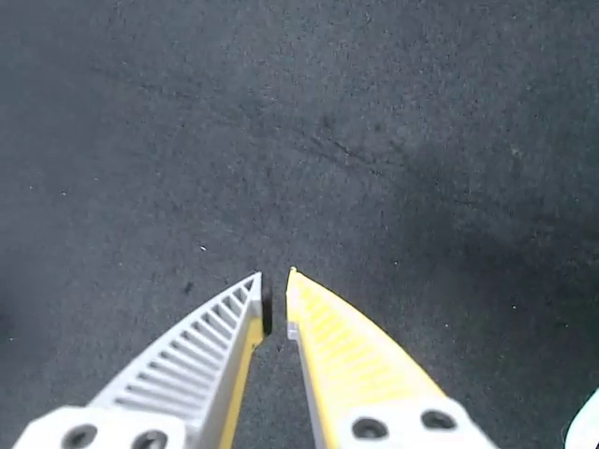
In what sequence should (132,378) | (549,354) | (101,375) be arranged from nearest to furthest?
(132,378) → (549,354) → (101,375)

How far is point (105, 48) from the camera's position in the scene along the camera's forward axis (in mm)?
260

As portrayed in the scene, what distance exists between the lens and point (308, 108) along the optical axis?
0.24 meters

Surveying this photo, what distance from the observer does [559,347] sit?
0.21 m

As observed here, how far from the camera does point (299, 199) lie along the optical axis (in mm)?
233

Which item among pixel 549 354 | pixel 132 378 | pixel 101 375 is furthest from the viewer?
pixel 101 375

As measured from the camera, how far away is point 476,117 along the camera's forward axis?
0.22 metres

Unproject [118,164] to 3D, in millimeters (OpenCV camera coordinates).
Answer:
(-102, -33, 253)

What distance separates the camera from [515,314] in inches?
8.28

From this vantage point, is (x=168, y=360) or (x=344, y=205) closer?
(x=168, y=360)

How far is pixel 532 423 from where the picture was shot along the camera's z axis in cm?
20.6

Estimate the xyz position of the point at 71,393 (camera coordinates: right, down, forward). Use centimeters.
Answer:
(-12.7, 10.1, 24.9)

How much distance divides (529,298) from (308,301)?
145 millimetres

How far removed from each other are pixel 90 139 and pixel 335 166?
0.488 feet

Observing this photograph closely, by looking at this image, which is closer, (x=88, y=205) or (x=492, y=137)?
(x=492, y=137)

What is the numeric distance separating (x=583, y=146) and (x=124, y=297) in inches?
10.11

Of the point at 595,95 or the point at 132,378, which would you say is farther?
the point at 595,95

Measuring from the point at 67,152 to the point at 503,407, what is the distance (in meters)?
0.28

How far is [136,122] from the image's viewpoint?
253mm

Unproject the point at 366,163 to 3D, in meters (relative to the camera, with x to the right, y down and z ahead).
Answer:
(0.041, -0.030, 0.228)

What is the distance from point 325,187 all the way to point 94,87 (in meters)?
0.15

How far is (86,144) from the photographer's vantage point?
0.26 metres

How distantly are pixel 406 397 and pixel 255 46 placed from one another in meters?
0.21
